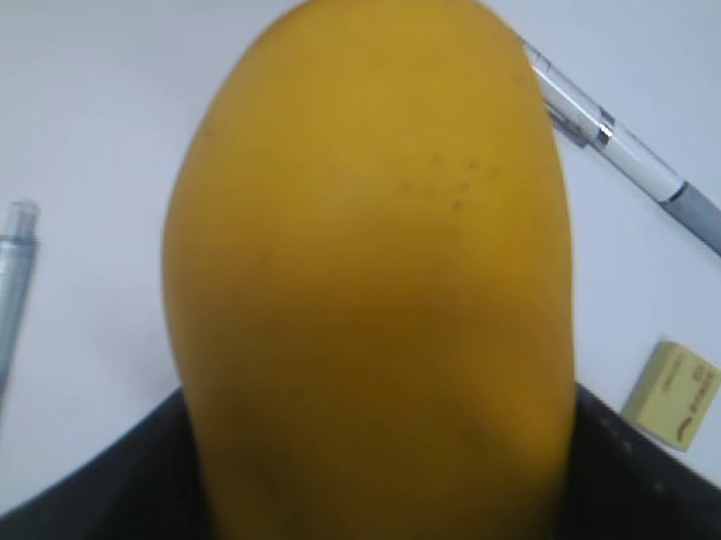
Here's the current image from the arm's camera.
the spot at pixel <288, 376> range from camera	0.081 metres
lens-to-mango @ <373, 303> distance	0.078 metres
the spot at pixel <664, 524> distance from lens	0.073 metres
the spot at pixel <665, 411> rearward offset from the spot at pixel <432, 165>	0.136 metres
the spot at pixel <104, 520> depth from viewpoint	0.074 metres
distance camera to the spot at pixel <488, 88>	0.083 metres
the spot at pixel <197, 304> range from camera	0.086 metres
